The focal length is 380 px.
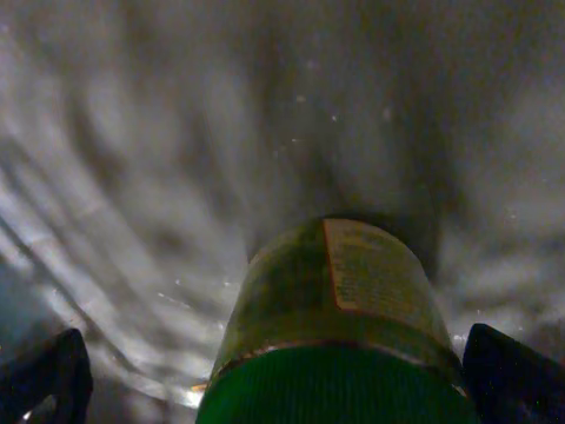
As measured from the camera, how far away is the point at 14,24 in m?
0.120

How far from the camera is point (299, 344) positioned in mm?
79

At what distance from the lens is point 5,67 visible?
127 millimetres

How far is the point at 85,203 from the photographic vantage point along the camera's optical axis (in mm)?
146

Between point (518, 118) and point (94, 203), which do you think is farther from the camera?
point (94, 203)

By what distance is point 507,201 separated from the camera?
0.122 metres

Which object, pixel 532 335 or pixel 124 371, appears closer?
pixel 532 335

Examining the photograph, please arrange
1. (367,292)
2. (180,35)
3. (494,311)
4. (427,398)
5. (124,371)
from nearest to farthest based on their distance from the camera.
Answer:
1. (427,398)
2. (367,292)
3. (180,35)
4. (494,311)
5. (124,371)

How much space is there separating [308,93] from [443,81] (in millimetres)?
39

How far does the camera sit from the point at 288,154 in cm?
12.6

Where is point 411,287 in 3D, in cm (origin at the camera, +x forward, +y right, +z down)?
(10.5, 3.5, 2.1)

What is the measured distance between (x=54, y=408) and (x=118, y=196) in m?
0.079

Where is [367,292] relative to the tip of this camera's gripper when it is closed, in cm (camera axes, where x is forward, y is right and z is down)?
(-0.1, 2.3, -1.4)

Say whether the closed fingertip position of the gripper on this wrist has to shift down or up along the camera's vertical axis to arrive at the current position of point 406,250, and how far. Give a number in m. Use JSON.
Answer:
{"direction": "up", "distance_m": 0.021}

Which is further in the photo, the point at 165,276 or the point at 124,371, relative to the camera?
the point at 124,371

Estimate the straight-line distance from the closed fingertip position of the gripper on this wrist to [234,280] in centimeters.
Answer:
5.9

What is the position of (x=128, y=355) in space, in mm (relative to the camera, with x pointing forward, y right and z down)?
(179, -73, 68)

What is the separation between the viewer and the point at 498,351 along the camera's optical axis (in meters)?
0.083

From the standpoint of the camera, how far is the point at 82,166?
0.456 ft

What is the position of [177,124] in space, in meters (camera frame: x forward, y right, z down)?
(0.127, -0.035, -0.029)

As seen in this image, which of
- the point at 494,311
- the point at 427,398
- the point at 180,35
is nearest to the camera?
the point at 427,398

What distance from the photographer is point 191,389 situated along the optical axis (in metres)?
0.183

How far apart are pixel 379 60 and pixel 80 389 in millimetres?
117

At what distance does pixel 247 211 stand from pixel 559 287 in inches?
4.41

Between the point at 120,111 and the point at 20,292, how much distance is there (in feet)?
0.332

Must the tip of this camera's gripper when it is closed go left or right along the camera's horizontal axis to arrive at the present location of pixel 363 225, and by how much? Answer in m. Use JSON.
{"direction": "right", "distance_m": 0.029}

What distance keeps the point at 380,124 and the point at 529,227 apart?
6.0 cm
